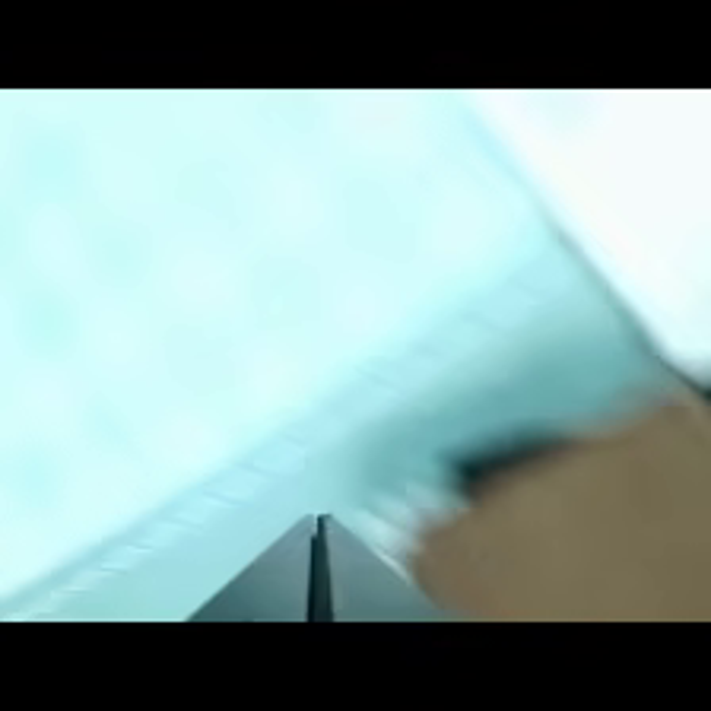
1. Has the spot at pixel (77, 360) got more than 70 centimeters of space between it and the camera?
No
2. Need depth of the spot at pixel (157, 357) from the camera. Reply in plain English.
The distance from the camera to the spot at pixel (157, 357) is 50.5 centimeters.
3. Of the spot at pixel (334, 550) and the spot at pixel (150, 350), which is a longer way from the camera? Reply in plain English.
Of the spot at pixel (334, 550) and the spot at pixel (150, 350), the camera is farther from the spot at pixel (150, 350).
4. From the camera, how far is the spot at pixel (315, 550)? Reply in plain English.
The depth of the spot at pixel (315, 550) is 17.2 centimeters.
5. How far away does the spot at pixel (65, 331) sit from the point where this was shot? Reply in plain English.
From the viewpoint of this photo, the spot at pixel (65, 331) is 51.2 centimeters away.
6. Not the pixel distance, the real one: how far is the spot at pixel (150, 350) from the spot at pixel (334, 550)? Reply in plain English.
distance from the spot at pixel (150, 350) to the spot at pixel (334, 550) is roughly 36.3 centimeters
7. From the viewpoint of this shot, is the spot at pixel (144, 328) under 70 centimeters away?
Yes
